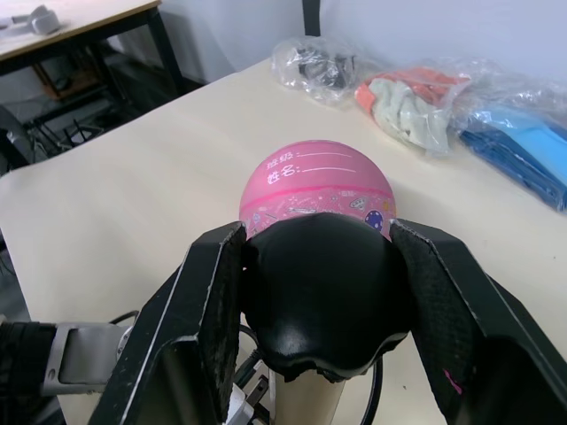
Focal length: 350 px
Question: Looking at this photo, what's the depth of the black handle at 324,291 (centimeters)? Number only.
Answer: 7.6

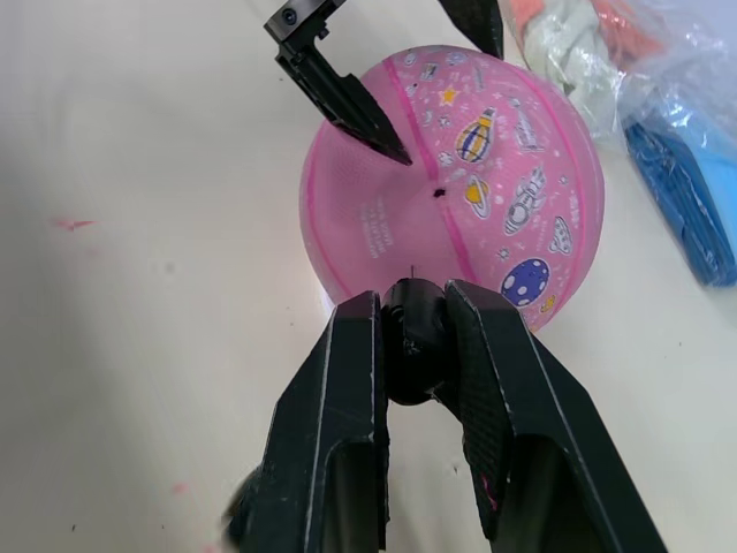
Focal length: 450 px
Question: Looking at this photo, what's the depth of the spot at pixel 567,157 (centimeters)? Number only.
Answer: 20.2

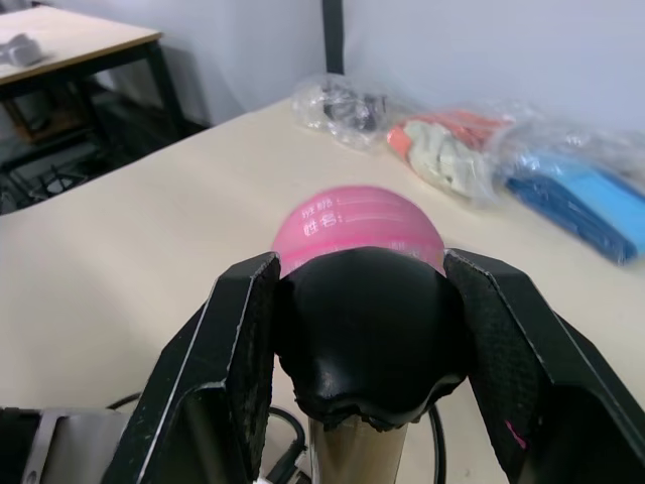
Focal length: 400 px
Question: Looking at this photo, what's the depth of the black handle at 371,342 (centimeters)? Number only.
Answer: 7.3

